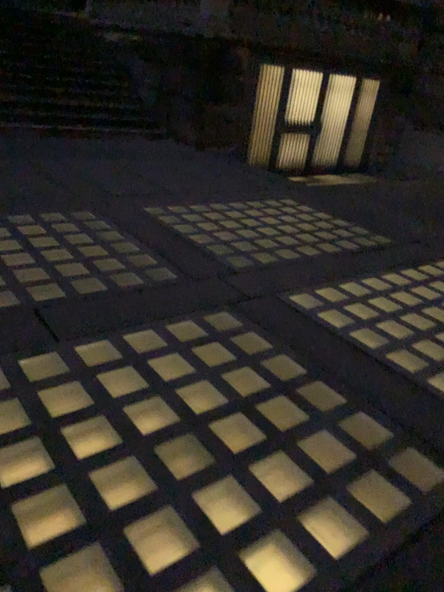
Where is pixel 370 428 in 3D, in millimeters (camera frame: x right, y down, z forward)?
(675, 627, 2215)

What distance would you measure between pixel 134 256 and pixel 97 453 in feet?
6.46

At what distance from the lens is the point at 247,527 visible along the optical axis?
5.38 feet

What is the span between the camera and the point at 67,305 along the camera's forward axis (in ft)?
9.38

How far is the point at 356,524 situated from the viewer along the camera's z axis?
1718mm

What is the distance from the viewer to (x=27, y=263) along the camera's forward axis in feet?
10.8

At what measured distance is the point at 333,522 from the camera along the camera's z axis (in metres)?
1.71

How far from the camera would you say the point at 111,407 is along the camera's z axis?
2109 millimetres

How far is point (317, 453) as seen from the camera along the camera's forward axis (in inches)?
79.6

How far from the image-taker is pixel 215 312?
3.02 meters

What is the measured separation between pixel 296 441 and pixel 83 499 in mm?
883

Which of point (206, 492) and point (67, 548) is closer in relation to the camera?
point (67, 548)

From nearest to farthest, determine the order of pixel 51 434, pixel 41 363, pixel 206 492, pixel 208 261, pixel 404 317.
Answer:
pixel 206 492, pixel 51 434, pixel 41 363, pixel 404 317, pixel 208 261

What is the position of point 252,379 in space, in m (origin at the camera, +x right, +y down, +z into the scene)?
(0.15, 0.45, 2.44)

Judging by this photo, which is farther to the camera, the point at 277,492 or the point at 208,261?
the point at 208,261

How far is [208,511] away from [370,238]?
3748 mm

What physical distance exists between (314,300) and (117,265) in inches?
54.8

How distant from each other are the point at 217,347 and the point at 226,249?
151cm

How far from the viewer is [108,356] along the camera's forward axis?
245cm

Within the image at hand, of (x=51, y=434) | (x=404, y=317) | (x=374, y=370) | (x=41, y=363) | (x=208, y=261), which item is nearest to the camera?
(x=51, y=434)

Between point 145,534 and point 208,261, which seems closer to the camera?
point 145,534

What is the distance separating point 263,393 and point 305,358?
0.44 m

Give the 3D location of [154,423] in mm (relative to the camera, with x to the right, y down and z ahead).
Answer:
(-278, 561, 2053)
